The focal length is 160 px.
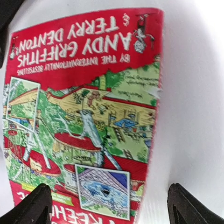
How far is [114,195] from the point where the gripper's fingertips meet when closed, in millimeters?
3

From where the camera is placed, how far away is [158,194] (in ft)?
0.33

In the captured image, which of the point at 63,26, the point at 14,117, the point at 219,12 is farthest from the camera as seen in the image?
the point at 14,117

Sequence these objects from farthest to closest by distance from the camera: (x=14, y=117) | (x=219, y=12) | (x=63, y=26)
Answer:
1. (x=14, y=117)
2. (x=63, y=26)
3. (x=219, y=12)

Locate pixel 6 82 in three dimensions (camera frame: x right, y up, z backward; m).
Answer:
(-0.095, 0.027, -0.122)

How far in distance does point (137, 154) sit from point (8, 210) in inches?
10.79

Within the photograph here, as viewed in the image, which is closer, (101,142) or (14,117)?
(101,142)

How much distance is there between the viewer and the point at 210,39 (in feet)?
0.26

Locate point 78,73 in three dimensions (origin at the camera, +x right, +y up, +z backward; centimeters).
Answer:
(-2.1, 2.3, -9.6)

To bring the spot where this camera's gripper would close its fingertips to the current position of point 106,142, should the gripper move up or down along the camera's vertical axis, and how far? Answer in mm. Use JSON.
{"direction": "up", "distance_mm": 33}

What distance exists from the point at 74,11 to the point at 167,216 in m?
0.18

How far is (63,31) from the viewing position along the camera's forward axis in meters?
0.10

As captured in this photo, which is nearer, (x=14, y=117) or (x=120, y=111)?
(x=120, y=111)

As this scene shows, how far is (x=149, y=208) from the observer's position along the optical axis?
10.3cm

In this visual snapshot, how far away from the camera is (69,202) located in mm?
111

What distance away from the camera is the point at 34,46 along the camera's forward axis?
0.357 feet

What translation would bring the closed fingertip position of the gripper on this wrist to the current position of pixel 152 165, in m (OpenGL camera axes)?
(0.023, 0.016, -0.007)

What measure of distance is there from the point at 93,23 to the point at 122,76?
40 millimetres

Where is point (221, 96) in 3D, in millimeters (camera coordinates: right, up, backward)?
(65, 9, -80)

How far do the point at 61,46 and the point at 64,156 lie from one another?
76 mm

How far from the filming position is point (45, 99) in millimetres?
108

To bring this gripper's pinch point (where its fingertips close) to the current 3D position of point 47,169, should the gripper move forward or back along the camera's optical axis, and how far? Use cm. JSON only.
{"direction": "forward", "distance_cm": 2.0}

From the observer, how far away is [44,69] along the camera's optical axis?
107 mm

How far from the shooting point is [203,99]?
8.5cm

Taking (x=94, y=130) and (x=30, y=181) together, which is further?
(x=30, y=181)

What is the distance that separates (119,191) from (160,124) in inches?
1.95

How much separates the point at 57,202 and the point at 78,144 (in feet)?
0.20
